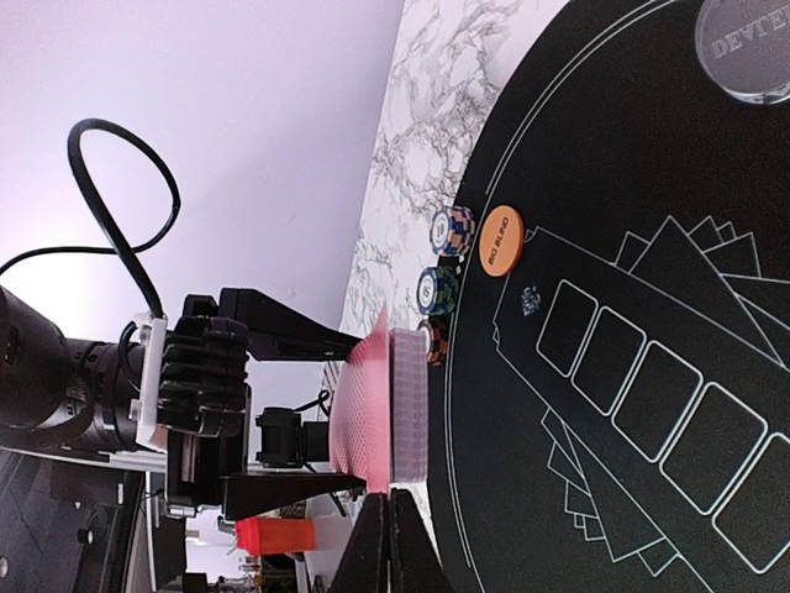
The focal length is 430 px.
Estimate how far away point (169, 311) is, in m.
0.699
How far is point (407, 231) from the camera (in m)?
0.465
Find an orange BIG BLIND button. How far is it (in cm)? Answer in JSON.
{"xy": [503, 229], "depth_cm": 27.8}
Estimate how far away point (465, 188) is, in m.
0.339
